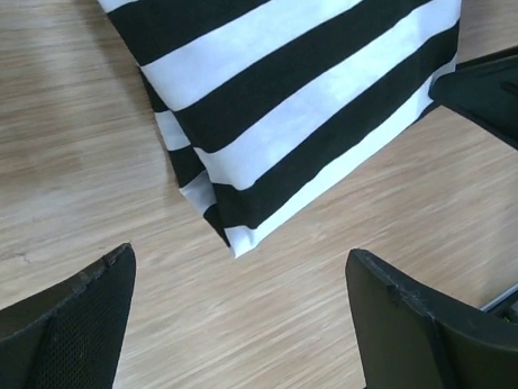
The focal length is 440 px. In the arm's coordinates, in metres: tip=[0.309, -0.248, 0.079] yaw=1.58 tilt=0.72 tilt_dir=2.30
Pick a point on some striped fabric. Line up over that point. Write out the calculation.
Striped fabric: at (291, 48)
Spot straight below the gripper: (163, 189)
Gap right in the image ≈ 0.053 m
Gap up in the image ≈ 0.061 m
Image right, in the arm's axes = (cos(yaw), sin(yaw)) = (cos(1.58), sin(1.58)) = (-0.009, 1.000)
Image up, in the arm's axes = (-sin(yaw), cos(yaw)) = (-1.000, -0.009)
Move = gap right · image right + gap up · image up = 0.053 · (-0.009, 1.000) + 0.061 · (-1.000, -0.009) = (-0.061, 0.052) m
Goal = tip + move = (0.309, -0.248) + (-0.061, 0.052) = (0.248, -0.196) m
Distance to move = √((-0.061)² + 0.052²) = 0.080 m
Lined up to begin with (within 0.02 m)? 0.080 ≥ 0.02, so no
